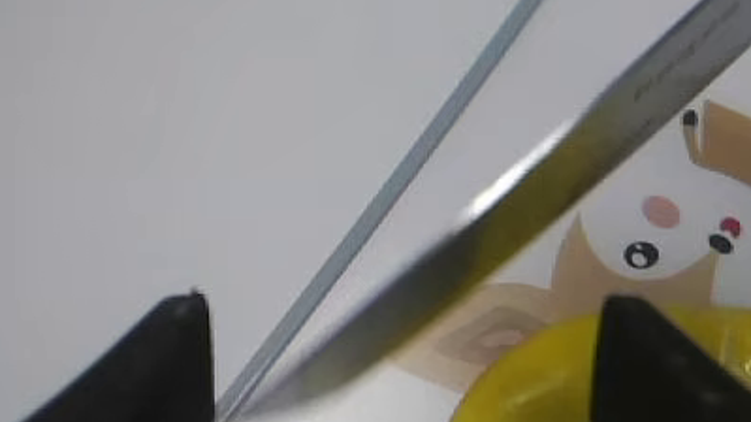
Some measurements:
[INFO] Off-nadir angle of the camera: 18 deg
